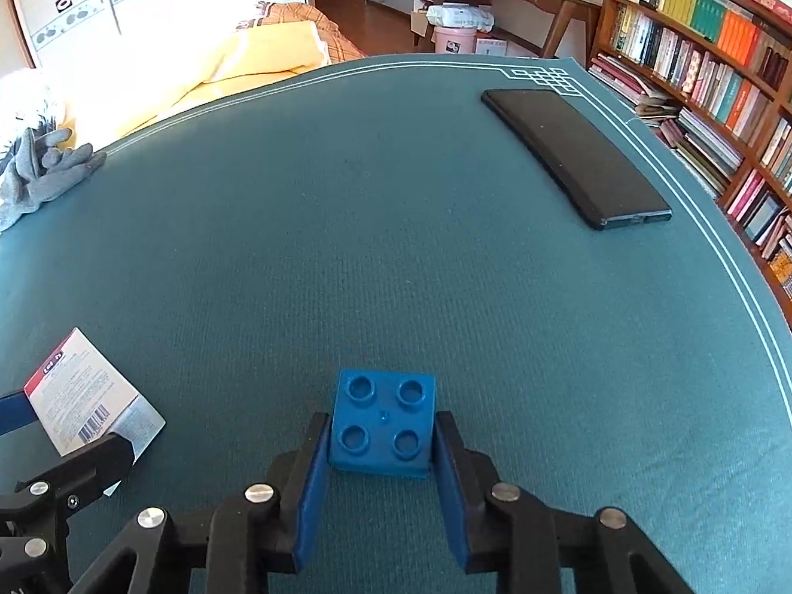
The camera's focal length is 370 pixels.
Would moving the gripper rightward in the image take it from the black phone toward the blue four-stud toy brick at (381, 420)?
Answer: no
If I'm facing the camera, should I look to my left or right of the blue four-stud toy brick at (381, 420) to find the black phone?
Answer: left
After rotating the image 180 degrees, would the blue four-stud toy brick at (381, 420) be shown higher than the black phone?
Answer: yes
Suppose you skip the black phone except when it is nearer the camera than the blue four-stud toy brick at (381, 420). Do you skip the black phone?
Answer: yes
